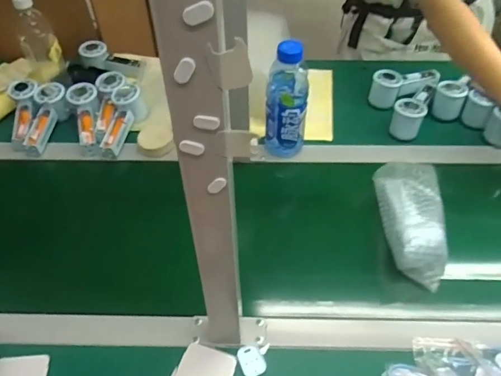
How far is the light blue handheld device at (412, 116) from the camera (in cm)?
85.9
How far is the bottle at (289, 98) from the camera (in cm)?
76.7
